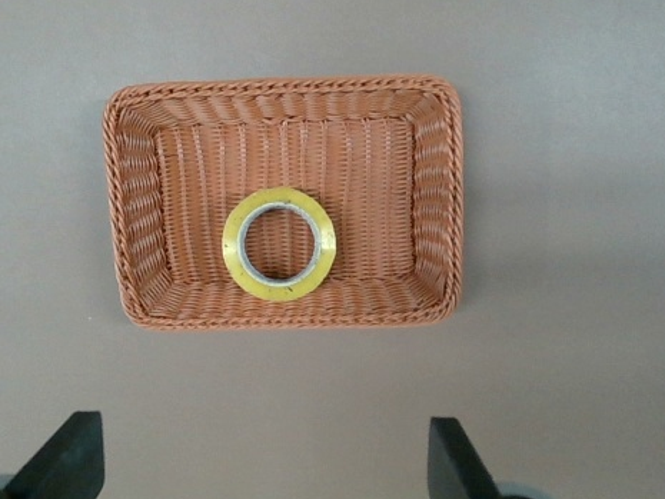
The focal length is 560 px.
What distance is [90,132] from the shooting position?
58.3cm

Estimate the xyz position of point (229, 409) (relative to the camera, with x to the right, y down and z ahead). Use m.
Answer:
(-0.121, 0.186, 0.643)

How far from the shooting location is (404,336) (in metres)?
0.64

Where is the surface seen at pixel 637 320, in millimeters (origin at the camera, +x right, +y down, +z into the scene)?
(341, 80, 639)

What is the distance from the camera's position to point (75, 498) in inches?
5.16

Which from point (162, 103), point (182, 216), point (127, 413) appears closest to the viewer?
point (162, 103)

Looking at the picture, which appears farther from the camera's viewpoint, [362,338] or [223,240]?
[362,338]

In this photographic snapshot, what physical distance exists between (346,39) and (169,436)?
493mm

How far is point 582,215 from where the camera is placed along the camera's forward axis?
2.024 ft

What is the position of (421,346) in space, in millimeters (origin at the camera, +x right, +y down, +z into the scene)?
(99, 110, 637)

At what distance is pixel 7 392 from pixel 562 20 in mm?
743

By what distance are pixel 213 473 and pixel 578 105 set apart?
0.58 meters

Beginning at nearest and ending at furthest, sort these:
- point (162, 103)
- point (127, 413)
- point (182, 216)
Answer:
point (162, 103) → point (182, 216) → point (127, 413)

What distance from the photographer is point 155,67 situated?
57.4 centimetres

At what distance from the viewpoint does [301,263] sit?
61.4 centimetres

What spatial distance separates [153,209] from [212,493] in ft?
1.14

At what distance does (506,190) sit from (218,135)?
0.32 m

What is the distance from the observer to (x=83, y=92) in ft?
1.89

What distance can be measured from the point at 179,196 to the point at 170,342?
168mm

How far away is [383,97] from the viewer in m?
0.55

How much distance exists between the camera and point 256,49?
57.4 centimetres

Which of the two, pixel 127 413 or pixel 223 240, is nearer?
pixel 223 240

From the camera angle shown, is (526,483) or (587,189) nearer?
(587,189)
